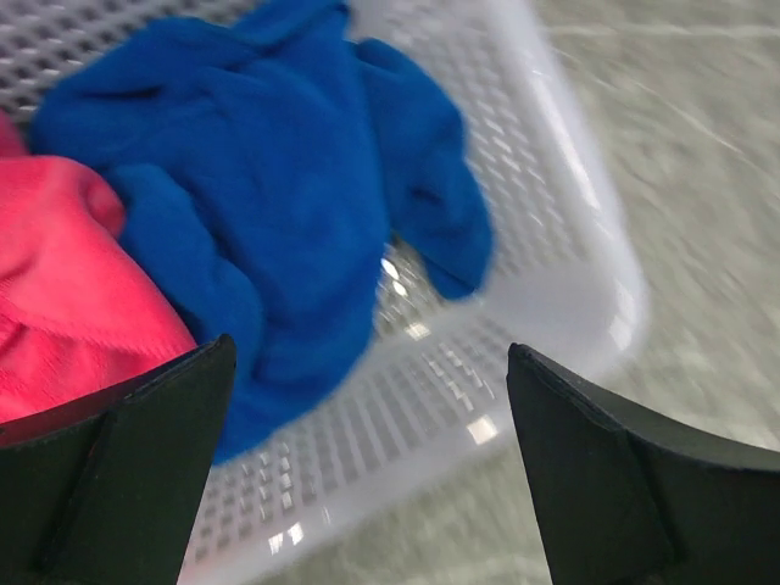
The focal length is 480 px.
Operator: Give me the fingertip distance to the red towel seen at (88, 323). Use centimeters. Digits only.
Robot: 11.7
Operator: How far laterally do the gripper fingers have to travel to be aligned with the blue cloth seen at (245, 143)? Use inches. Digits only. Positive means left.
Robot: 2.5
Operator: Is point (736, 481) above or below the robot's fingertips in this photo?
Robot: below
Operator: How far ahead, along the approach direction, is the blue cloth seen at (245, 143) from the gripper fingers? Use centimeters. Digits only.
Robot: 11.5
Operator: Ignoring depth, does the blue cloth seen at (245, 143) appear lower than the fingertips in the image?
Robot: no
